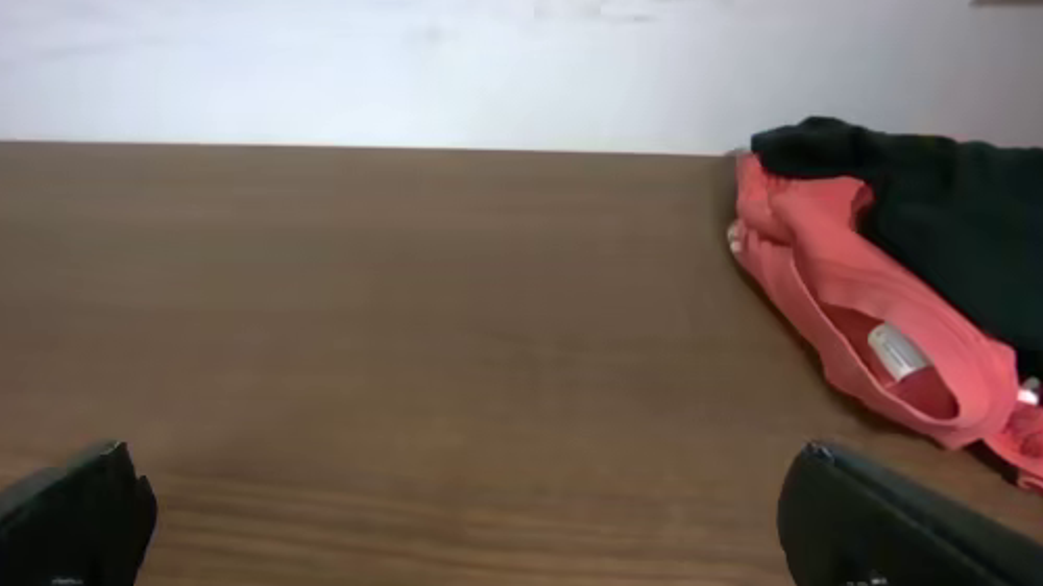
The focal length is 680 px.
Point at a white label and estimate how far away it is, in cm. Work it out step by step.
Location: (900, 357)
Edge pixels: (881, 326), (911, 371)
Size in the image = sqrt((911 - 881)^2 + (371 - 326)^2) = 54 px
True size ≈ 2.6 cm
Depth = focal length * true size / size in the image = 680 * 2.6 / 54 = 32.7 cm
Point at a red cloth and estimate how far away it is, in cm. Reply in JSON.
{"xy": [839, 288], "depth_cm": 36.8}
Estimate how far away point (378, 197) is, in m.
0.543
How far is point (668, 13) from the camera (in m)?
0.536
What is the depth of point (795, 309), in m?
0.391
